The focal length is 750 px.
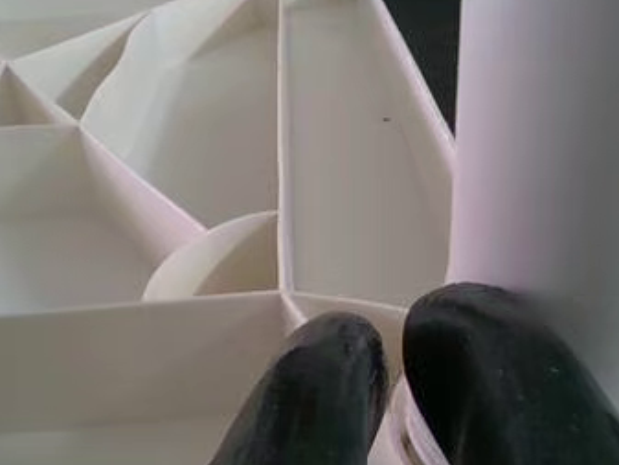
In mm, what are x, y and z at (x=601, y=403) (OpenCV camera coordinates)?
(27, 16, 67)

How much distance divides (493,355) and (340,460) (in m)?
0.020

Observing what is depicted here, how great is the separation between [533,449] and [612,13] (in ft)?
0.136

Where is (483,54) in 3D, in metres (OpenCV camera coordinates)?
(0.020, -0.020, 0.086)

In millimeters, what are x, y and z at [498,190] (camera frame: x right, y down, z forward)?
(23, -5, 88)

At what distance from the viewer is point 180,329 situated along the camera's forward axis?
0.433 ft

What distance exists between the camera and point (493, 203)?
90mm

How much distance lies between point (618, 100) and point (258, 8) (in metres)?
0.337

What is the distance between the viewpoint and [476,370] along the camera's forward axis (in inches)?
2.91

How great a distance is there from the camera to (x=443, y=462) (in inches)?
3.68

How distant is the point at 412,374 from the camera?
0.285 feet

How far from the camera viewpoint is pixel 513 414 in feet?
0.216

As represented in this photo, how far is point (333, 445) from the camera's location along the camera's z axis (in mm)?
64

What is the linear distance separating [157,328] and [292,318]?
0.081ft

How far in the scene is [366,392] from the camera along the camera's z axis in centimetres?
7.4

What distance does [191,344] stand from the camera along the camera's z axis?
0.132 m

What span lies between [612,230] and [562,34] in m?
0.023
